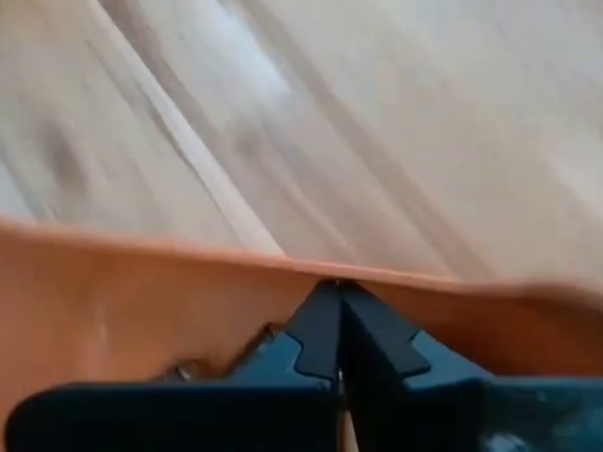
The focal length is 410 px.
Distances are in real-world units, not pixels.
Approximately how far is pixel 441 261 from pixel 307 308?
0.069 meters

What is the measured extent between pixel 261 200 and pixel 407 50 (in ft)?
0.250

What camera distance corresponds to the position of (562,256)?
0.413 ft

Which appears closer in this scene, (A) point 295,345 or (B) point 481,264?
(A) point 295,345

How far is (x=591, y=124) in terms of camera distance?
0.413ft

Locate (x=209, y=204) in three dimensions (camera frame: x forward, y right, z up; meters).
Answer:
(0.167, -0.038, 0.009)

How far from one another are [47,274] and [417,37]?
17.7cm

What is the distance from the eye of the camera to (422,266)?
0.139 m

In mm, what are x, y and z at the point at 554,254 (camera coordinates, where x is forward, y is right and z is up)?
(127, 79, -9)

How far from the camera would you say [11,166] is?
204 millimetres

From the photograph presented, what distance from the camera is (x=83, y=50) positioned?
0.195m

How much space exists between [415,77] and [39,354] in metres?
0.195

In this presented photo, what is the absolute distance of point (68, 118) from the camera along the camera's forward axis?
0.195m

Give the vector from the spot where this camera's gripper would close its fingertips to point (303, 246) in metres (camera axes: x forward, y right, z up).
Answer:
(0.044, -0.009, 0.011)

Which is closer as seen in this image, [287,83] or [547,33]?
[547,33]

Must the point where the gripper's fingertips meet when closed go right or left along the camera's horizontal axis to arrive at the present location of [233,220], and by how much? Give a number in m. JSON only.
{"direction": "left", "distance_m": 0.037}

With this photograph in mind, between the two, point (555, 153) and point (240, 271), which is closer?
point (555, 153)

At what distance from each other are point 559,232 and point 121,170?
173 millimetres

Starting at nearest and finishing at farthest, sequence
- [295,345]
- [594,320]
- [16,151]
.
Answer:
[295,345] → [594,320] → [16,151]

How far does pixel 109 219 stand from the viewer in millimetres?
183

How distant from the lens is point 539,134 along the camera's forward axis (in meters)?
0.130

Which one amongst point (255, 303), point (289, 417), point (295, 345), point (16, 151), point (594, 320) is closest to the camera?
point (289, 417)

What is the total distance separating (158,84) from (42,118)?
6.9 cm

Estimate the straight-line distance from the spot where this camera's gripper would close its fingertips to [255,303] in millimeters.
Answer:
55

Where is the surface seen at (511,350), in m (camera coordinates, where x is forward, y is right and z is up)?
(0.128, 0.066, -0.039)

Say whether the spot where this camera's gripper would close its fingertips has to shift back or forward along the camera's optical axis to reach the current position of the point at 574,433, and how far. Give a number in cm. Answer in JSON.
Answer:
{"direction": "back", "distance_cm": 7.4}

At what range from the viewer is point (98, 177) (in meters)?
0.186
